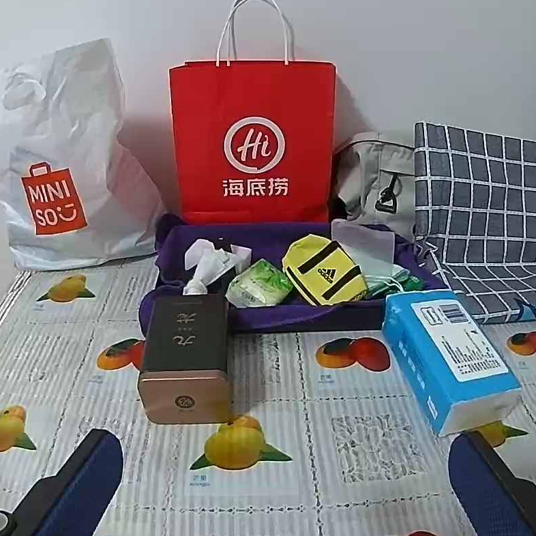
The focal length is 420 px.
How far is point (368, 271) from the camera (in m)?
0.523
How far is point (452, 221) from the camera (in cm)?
57.1
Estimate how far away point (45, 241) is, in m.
0.521
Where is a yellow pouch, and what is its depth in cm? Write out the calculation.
Location: (324, 269)
Edges: (298, 291), (348, 254)
Apparent span = √((348 - 298)² + (291 - 254)²) = 62 px
Physical span ≈ 7.8 cm
Depth = focal length × physical span / apparent span = 420 × 7.8 / 62 = 52.8 cm
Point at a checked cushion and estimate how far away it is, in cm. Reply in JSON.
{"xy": [486, 204], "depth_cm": 57.8}
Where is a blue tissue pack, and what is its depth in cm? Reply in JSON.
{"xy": [449, 358], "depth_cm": 37.8}
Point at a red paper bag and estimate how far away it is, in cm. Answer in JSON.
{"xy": [251, 144], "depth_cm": 55.2}
